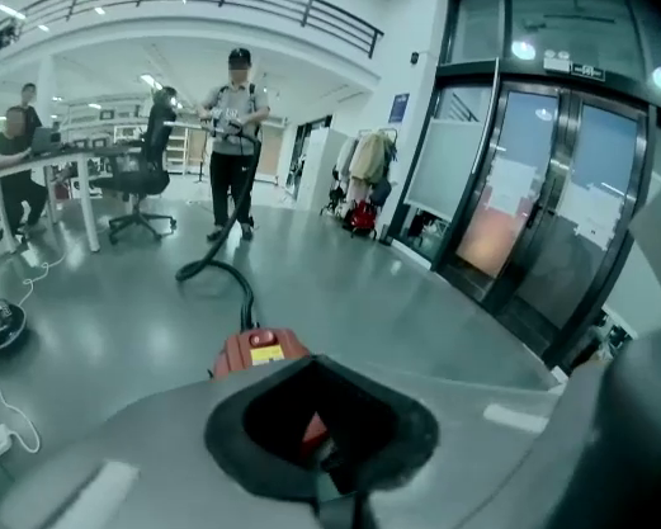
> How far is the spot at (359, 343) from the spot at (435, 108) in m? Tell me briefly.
They're about 3.01 m apart.
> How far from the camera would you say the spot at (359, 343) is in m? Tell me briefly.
I'd say 0.95 m.
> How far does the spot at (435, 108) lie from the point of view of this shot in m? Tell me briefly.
Estimated at 2.00 m.
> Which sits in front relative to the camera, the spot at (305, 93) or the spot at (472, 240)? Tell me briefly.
The nearer one is the spot at (472, 240).
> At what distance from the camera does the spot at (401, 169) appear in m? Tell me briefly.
Maybe 2.16 m.
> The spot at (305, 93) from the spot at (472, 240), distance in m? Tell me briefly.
My estimate is 4.33 m.
